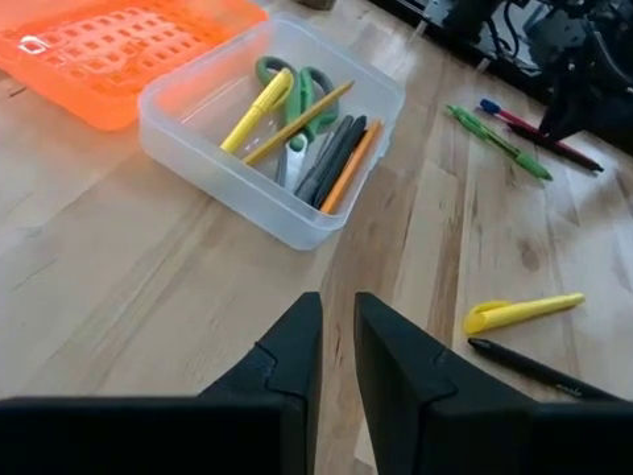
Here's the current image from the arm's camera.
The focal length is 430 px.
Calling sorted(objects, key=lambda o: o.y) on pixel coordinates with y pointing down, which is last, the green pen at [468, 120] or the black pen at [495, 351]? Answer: the black pen
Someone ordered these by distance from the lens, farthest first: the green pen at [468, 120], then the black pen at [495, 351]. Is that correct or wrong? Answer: correct
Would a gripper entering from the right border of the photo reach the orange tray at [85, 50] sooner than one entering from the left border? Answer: no
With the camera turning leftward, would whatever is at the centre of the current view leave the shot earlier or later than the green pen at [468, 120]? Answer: later
